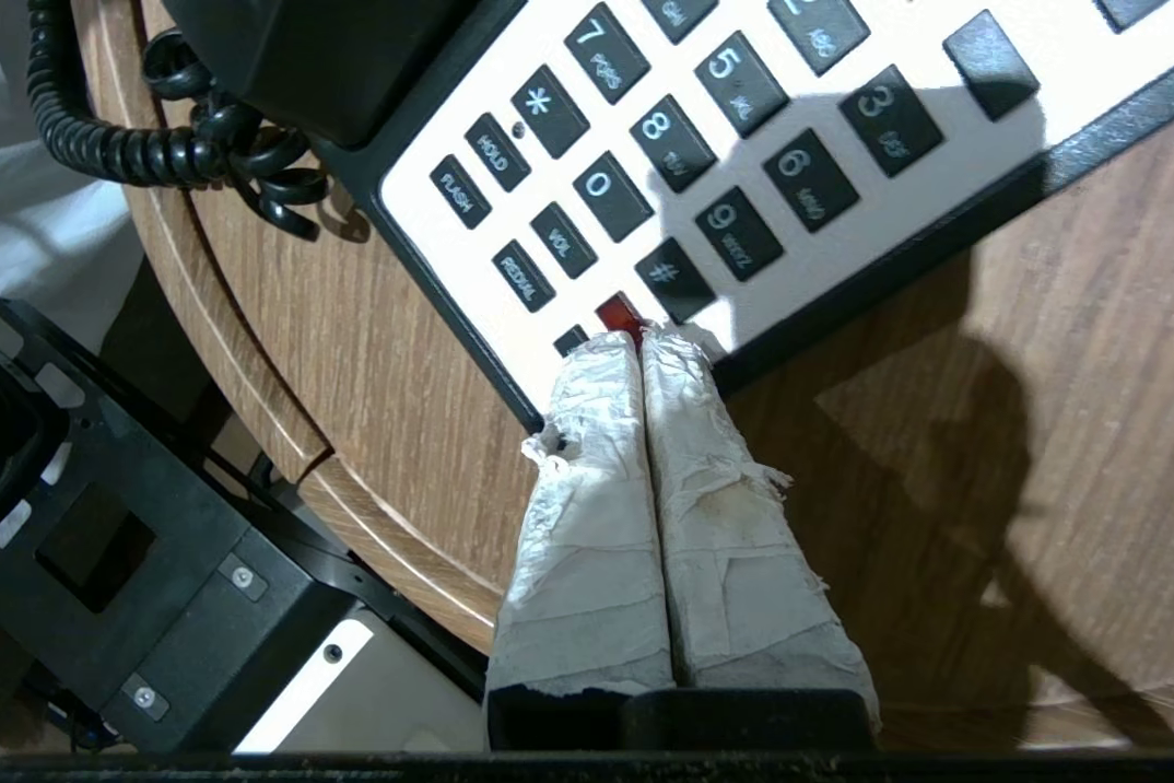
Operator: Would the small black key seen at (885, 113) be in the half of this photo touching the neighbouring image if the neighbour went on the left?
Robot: No
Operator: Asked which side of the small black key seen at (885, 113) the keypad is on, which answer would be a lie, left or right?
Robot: Right
